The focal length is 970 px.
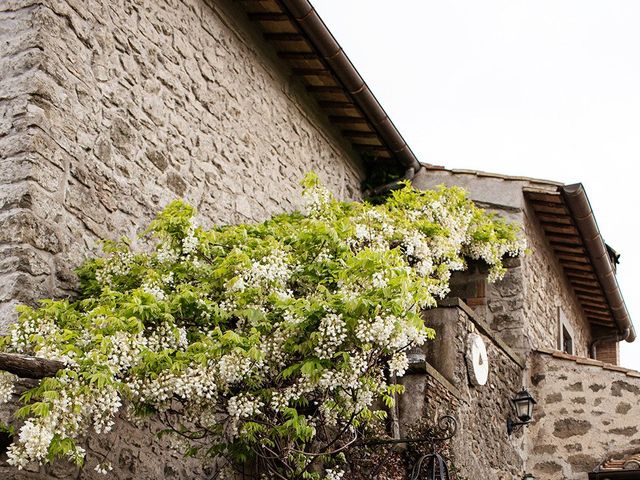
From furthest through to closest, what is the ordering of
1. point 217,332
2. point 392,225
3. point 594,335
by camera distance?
point 594,335 > point 392,225 > point 217,332

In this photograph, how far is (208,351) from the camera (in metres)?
5.14

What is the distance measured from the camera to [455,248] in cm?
826

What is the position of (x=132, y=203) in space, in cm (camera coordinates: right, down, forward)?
(-125, -24, 645)

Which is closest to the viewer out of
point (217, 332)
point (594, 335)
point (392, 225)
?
point (217, 332)

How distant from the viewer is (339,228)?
6188 millimetres

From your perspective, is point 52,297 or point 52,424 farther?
point 52,297

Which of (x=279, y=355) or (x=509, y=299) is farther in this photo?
(x=509, y=299)

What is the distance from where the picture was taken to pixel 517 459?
9266 millimetres

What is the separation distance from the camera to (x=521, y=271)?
10023mm

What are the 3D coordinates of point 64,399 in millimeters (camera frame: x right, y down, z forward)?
(-1205, 752, 4555)

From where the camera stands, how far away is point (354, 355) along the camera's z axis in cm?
528

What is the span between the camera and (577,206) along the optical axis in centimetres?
1005

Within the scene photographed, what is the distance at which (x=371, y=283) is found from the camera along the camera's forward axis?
5371 millimetres

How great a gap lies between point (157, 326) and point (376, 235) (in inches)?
104

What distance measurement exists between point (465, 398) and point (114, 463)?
323 centimetres

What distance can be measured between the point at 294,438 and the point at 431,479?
1.67 m

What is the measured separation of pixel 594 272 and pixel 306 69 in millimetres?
4985

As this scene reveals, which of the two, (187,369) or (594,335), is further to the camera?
(594,335)

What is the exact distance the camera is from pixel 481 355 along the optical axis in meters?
8.27

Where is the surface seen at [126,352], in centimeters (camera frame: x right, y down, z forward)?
(-98, 57, 491)

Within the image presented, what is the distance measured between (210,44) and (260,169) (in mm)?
1114

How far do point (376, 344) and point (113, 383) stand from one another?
1.47m
